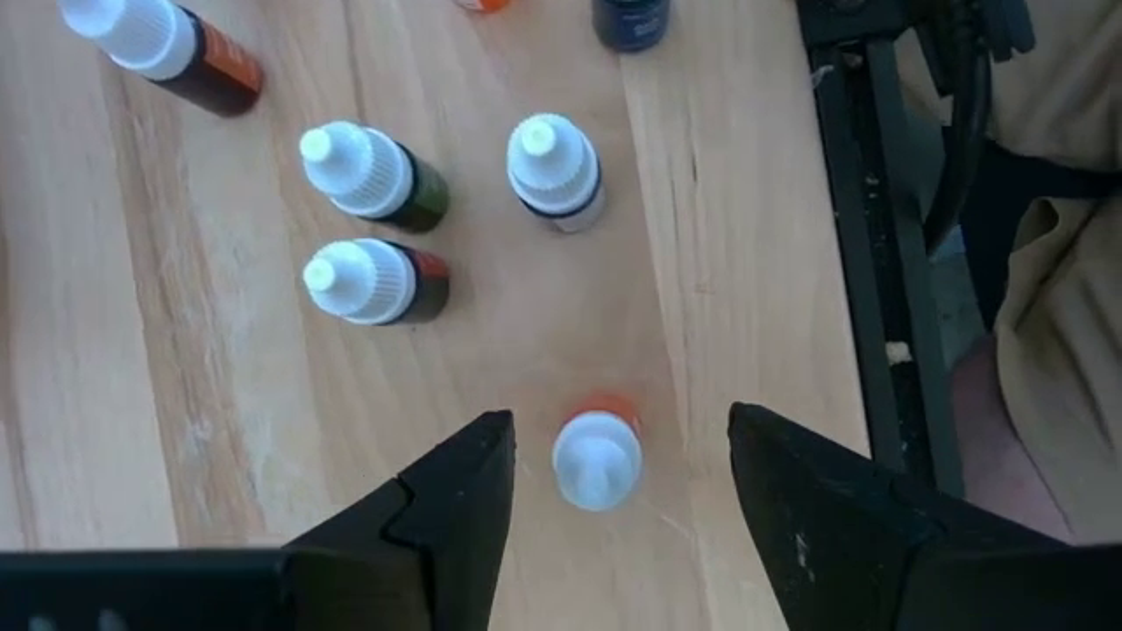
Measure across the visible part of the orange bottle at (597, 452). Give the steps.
Real span ≈ 1.7 cm
Opposite edges: (554, 452), (640, 452)
Apparent span = 640 - 554 = 86 px
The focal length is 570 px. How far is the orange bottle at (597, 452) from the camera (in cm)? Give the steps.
Distance = focal length × real span / apparent span = 570 × 1.7 / 86 = 11.3 cm
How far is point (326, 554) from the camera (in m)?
0.04
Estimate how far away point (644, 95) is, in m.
0.14
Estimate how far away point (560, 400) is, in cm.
14.5
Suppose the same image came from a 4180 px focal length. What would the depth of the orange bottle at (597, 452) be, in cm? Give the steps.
Distance = focal length × real span / apparent span = 4180 × 1.7 / 86 = 82.6 cm
